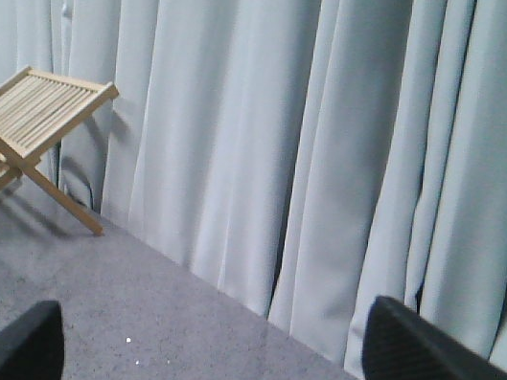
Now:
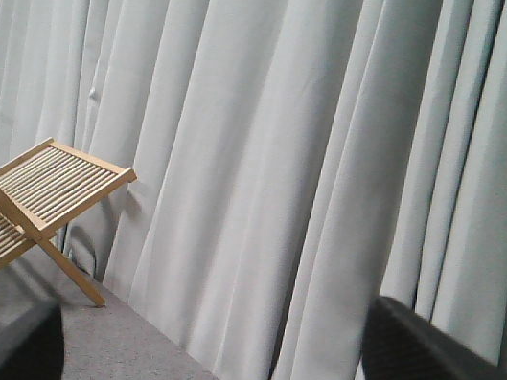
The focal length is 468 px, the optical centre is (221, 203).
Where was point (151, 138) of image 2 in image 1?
[130, 50]
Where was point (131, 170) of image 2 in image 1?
[112, 86]
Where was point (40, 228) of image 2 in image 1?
[24, 155]
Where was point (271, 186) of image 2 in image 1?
[261, 83]
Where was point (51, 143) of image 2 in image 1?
[29, 71]
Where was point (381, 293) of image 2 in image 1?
[385, 182]
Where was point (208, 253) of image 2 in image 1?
[202, 167]
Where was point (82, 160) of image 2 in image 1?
[62, 83]
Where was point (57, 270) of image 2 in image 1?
[54, 204]
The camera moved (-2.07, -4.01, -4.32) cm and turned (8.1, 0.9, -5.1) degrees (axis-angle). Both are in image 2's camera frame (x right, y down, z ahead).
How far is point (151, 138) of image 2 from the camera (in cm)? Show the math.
In image 1: (130, 50)
Lens distortion: small
Corrected for the turn = (130, 50) rotated by (-8.1, -0.9, 5.1) degrees = (136, 113)
Disparity in y = 113 - 138 = -25 px
Pixels from centre = 113 - 203 = -90 px
Depth = (focal length * move down - pixels from centre * move ahead) / disparity = (468 * (-4.01) - (-90) * (-4.32)) / (-25) = (-1876.68 - 388.8) / (-25) = -2265.48 / (-25) = 90.6 cm
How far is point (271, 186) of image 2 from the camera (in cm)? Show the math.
In image 1: (261, 83)
Lens distortion: small
Corrected for the turn = (261, 83) rotated by (-8.1, -0.9, 5.1) degrees = (260, 155)
Disparity in y = 155 - 186 = -31 px
Pixels from centre = 155 - 203 = -48 px
Depth = (focal length * move down - pixels from centre * move ahead) / disparity = (468 * (-4.01) - (-48) * (-4.32)) / (-31) = (-1876.68 - 207.36) / (-31) = -2084.04 / (-31) = 67.2 cm
